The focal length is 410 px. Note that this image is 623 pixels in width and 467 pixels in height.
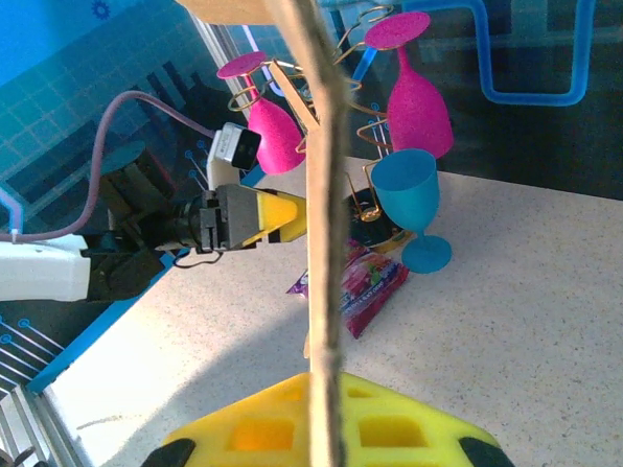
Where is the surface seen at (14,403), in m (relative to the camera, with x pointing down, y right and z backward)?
(0.306, -0.533, -0.730)

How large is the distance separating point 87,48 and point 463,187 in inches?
27.05

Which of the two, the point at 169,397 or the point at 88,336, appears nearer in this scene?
the point at 169,397

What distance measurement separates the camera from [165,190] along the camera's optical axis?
0.43 metres

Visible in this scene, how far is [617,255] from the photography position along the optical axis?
50.4 cm

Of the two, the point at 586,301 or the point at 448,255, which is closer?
the point at 586,301

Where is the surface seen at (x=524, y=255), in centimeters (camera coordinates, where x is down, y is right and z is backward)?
(3.0, 29.4, -55.6)

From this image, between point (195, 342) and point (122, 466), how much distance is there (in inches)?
7.72

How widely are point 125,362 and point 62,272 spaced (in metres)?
0.36

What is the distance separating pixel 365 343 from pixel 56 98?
644mm

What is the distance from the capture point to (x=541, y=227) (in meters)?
0.58

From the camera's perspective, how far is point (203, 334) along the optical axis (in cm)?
67.6

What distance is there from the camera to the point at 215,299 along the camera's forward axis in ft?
2.39

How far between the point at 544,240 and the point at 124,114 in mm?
747

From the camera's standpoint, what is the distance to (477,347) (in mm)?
490

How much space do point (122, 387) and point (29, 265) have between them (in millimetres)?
352

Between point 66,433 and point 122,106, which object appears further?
point 122,106

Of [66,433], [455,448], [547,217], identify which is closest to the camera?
[455,448]

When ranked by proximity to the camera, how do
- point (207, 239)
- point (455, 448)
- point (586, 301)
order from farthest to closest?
point (586, 301), point (207, 239), point (455, 448)

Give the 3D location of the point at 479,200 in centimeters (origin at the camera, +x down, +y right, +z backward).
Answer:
(-5.4, 27.3, -65.9)

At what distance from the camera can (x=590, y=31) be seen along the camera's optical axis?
0.45 metres

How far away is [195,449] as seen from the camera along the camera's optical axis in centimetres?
6.1

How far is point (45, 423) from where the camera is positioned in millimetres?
670
